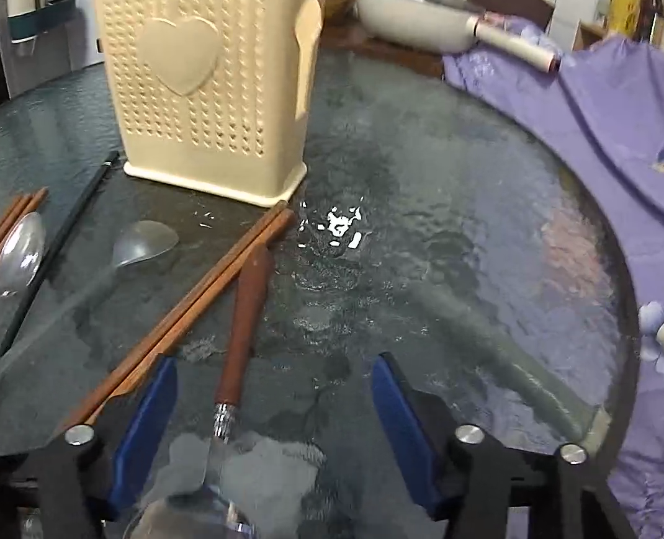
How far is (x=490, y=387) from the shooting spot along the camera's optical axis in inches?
6.77

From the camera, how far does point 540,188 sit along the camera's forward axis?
1.079ft

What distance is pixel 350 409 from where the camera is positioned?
15.6 centimetres

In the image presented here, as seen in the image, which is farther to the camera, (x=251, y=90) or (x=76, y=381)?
(x=251, y=90)

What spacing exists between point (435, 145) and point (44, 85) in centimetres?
57.0

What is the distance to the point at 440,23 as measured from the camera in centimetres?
59.8

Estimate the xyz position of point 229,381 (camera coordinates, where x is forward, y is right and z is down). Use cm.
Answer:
(14.8, -4.1, 4.7)

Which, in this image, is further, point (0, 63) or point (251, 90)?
point (0, 63)

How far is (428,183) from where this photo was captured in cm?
29.6

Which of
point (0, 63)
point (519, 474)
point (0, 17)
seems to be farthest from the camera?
point (0, 63)

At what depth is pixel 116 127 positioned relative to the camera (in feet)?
1.028

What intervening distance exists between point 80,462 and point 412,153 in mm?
333

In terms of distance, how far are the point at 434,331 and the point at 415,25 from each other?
2.171ft

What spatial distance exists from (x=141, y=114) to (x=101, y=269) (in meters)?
0.110

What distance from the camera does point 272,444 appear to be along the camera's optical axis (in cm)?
14.0

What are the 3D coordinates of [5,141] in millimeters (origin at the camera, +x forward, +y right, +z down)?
(286, -352, -143)

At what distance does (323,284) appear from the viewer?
20.4 centimetres

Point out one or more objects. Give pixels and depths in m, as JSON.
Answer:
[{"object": "cream perforated holder", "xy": [205, 89], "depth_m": 0.195}, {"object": "wooden-handled spoon", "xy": [233, 374], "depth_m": 0.151}]
